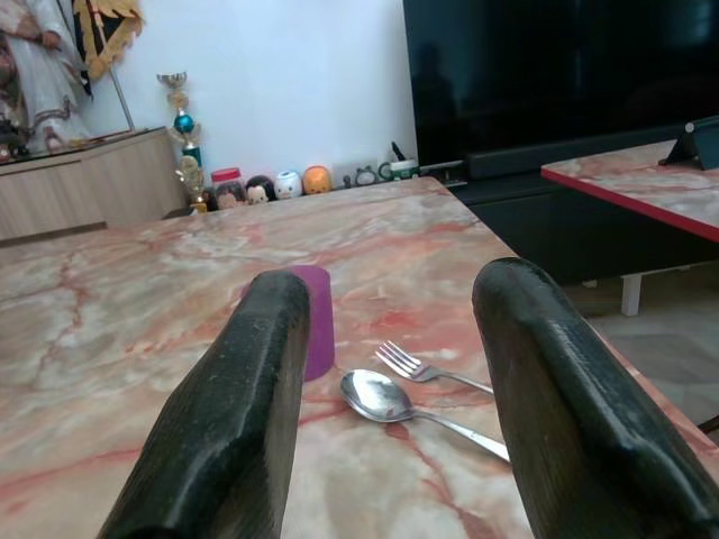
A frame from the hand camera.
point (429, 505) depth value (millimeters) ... 263
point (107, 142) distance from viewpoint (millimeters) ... 1211
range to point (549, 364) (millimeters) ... 67
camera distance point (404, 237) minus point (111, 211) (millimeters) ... -457
